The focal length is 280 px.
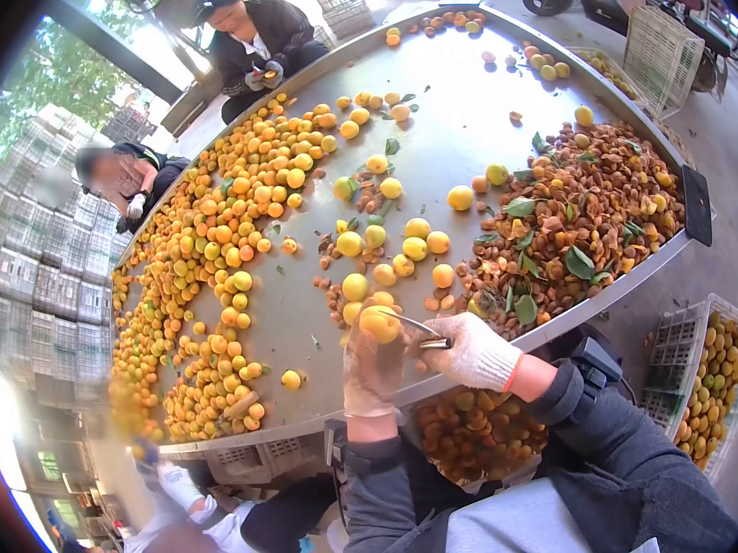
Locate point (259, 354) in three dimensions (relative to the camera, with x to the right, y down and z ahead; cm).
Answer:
(-25.6, 17.8, 60.6)

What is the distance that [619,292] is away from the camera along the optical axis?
0.32 metres

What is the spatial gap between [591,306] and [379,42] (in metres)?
1.02

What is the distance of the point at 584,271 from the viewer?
1.072ft

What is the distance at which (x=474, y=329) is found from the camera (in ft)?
0.94

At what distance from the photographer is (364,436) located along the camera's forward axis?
323mm

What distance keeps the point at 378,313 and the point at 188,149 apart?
2709 millimetres

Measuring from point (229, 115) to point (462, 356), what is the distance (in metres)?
1.23

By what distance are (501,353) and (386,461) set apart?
20.6cm

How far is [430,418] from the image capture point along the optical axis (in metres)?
0.58

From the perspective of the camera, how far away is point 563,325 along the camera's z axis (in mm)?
331

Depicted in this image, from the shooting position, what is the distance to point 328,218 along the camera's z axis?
24.46 inches

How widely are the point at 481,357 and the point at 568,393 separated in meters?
0.12

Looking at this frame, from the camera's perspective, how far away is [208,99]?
8.323 feet

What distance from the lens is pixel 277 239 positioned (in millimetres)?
668

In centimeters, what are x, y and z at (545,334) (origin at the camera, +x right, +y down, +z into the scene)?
(24.6, 8.2, 33.7)

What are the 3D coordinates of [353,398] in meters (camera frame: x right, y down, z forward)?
(-0.021, 0.146, 0.317)
